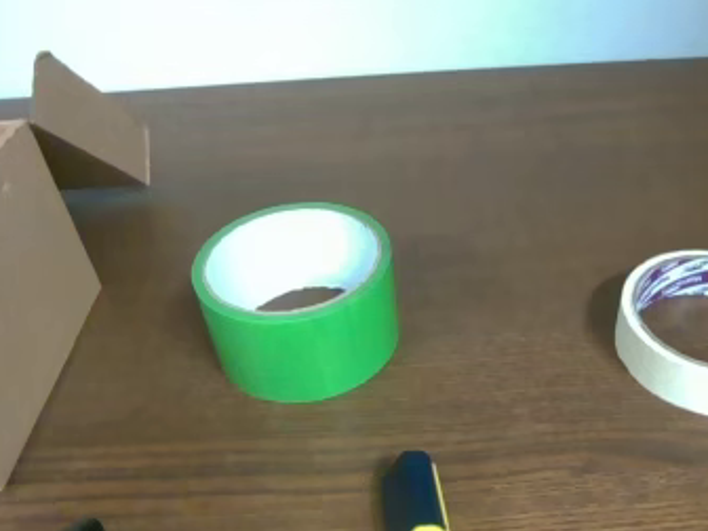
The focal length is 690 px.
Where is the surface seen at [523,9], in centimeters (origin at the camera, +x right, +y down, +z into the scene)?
(14.3, -21.3, 56.7)

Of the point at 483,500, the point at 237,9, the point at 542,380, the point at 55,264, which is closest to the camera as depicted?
the point at 483,500

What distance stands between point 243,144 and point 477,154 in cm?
17.1

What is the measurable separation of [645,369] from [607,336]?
3.6 cm

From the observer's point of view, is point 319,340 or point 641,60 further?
point 641,60

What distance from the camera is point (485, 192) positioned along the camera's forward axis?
0.437 m

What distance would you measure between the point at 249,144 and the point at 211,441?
0.272m

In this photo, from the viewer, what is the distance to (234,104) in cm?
57.9

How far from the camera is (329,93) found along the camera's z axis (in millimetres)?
580

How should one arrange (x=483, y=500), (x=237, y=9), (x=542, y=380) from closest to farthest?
(x=483, y=500), (x=542, y=380), (x=237, y=9)

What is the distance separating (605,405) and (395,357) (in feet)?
0.332

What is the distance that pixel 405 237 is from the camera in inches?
16.03

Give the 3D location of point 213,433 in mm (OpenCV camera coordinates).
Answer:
(-60, 73, 306)

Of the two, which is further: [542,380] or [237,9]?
[237,9]

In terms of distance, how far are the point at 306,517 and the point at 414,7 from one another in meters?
0.439

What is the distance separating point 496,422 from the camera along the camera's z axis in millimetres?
291

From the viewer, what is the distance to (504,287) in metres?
0.362

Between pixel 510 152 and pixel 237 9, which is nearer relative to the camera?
pixel 510 152

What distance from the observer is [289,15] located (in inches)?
22.81

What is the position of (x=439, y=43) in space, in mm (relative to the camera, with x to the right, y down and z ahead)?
(75, -188, 587)

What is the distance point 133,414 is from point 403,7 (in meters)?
0.399

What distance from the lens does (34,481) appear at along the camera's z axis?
0.298 metres

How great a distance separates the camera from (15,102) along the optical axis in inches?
24.39
